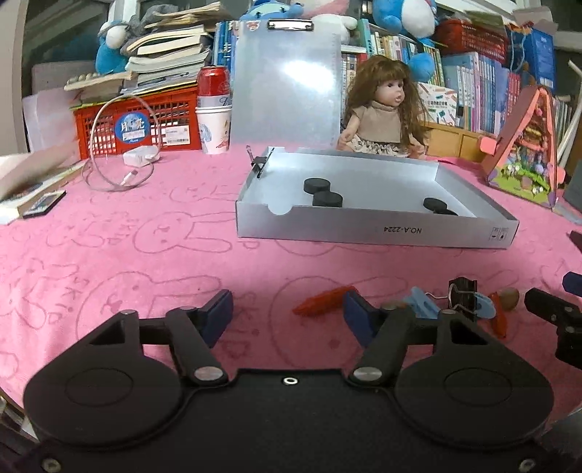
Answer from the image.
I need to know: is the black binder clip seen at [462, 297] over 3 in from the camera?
Yes

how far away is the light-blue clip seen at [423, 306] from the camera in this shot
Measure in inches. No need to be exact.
6

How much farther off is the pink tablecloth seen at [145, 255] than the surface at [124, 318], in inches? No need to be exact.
5

